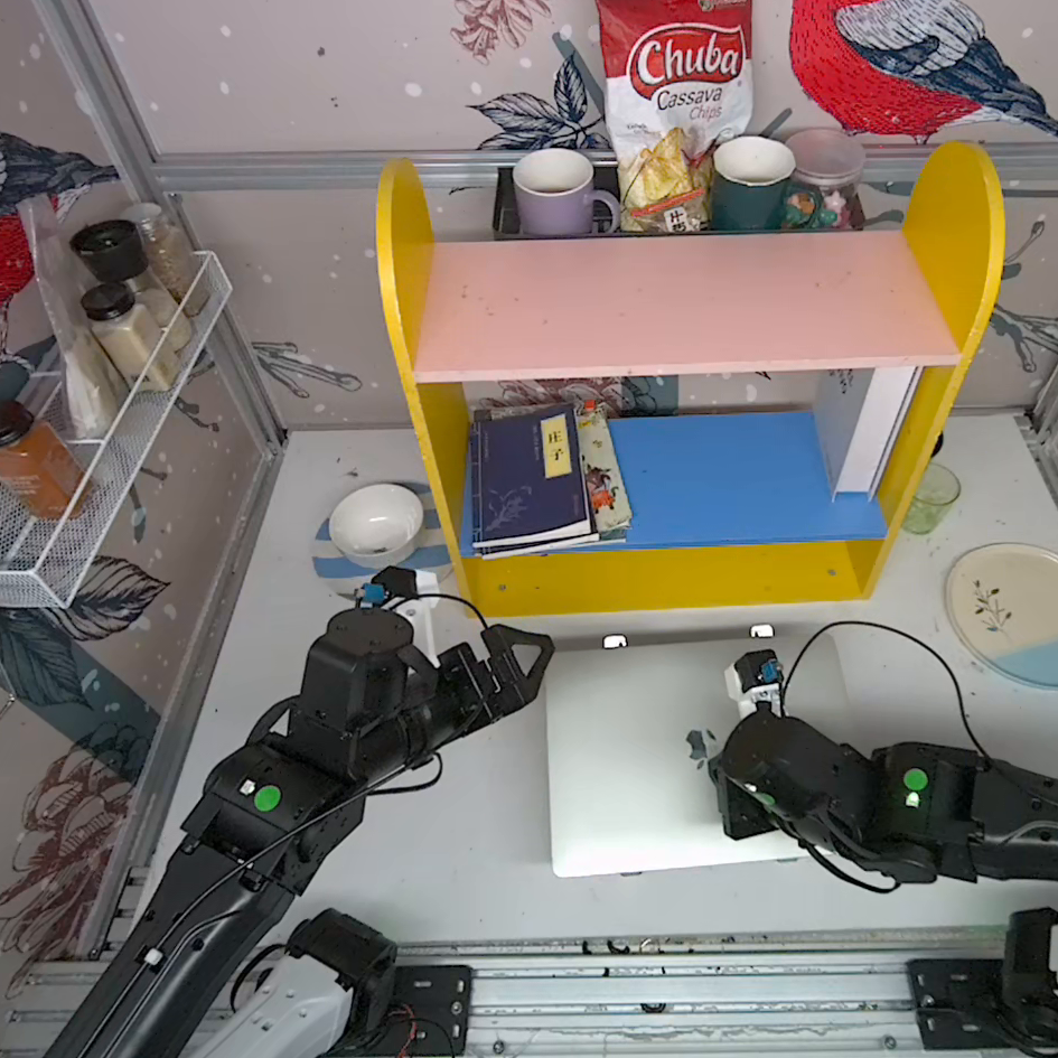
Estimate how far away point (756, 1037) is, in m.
0.736
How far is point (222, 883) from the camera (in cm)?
46.1
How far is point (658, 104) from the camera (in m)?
0.806
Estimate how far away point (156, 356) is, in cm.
79.5
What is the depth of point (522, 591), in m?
1.024
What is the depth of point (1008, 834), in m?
0.501
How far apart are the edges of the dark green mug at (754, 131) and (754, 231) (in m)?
0.105
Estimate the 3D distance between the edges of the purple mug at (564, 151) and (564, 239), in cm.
9.4
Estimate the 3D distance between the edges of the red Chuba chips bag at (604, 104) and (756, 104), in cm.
17.3
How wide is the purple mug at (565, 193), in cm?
10.1
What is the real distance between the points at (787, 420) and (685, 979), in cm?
62.5
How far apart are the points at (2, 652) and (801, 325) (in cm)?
80.5
